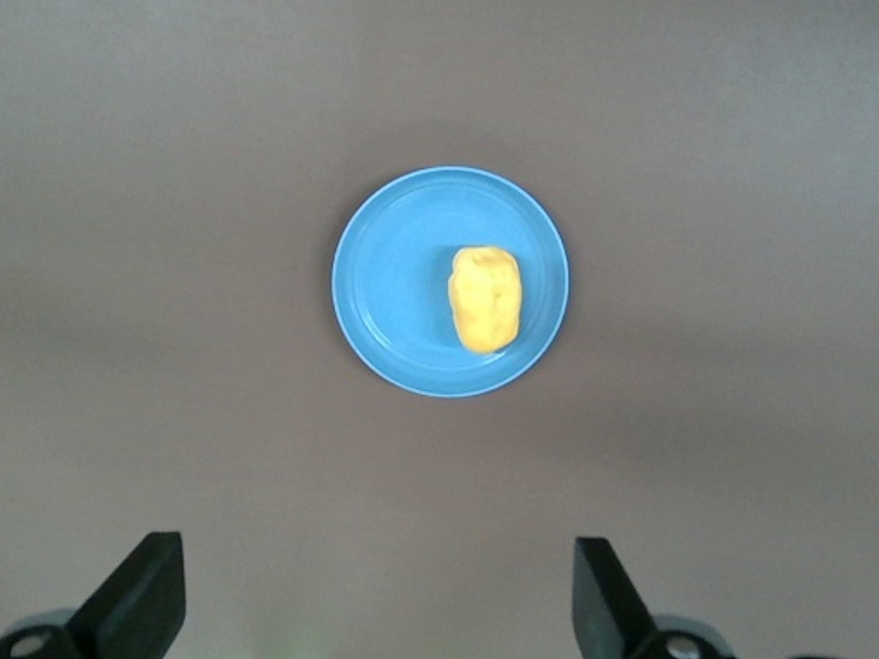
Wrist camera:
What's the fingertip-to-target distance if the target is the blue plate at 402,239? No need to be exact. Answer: approx. 42 centimeters
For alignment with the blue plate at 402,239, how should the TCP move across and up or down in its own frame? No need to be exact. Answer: left 1 centimeter / up 7 centimeters
